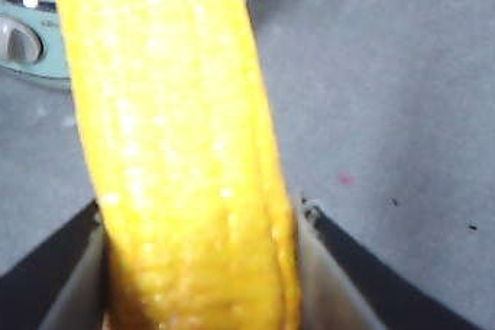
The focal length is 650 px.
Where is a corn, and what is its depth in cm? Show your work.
Position in the image: (175, 125)
Edges: (77, 111), (263, 82)
Apparent size = sqrt((263 - 77)^2 + (111 - 82)^2) = 188 px
Real size ≈ 3.3 cm
Distance = focal length * real size / apparent size = 650 * 3.3 / 188 = 11.4 cm
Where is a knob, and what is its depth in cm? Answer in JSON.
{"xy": [15, 41], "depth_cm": 41.1}
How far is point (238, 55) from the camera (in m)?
0.12
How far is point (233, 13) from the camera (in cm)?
11.7
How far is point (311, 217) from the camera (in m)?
0.12
